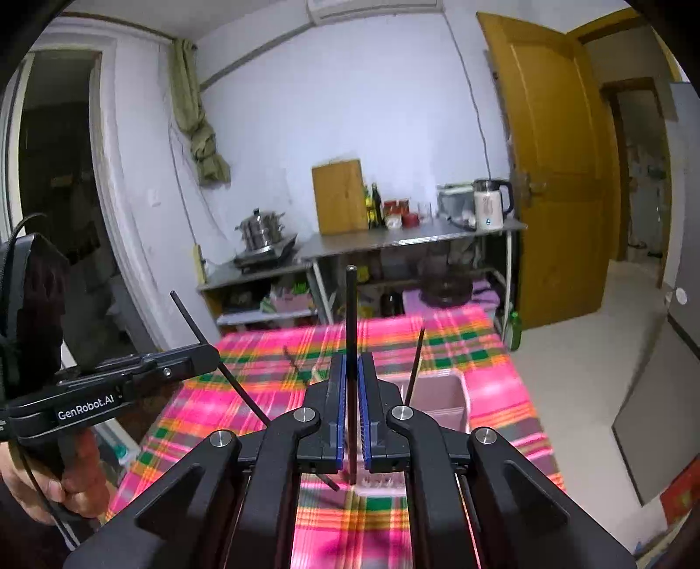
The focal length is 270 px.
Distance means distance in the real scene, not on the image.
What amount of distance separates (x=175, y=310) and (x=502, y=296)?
184.0 centimetres

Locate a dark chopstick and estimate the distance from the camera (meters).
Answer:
(351, 332), 0.114 meters

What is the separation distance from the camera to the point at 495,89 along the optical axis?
45.30 inches

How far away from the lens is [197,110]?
1.20 metres

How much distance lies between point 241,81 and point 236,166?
64.4 centimetres

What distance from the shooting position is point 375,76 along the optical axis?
49.38 inches

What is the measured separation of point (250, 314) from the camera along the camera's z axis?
60.73 inches

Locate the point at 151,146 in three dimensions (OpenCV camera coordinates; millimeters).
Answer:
(-1095, -820, 1029)

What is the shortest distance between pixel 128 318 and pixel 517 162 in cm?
282.8

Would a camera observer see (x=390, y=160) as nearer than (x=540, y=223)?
No

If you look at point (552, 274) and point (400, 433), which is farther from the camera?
point (552, 274)

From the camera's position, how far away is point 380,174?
1527 mm

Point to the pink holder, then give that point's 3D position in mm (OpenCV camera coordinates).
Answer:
(437, 394), at (112, 126, 310)

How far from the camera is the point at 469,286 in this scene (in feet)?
4.51

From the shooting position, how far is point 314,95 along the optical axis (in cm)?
134.6

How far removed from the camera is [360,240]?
140.5cm

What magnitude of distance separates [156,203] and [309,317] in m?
1.10

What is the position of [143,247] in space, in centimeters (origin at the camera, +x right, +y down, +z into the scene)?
(-103.6, -23.8, 106.1)

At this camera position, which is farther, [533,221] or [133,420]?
[133,420]
